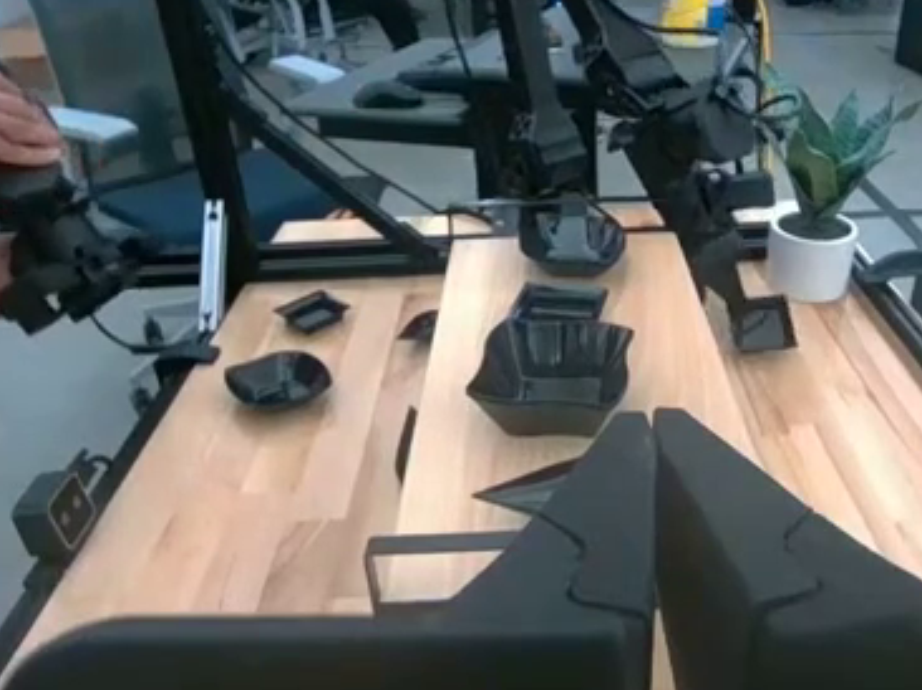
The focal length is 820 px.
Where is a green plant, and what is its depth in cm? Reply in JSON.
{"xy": [837, 149], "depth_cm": 82.8}
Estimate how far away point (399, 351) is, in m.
0.83
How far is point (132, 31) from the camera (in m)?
1.92
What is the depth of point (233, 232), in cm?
93.7
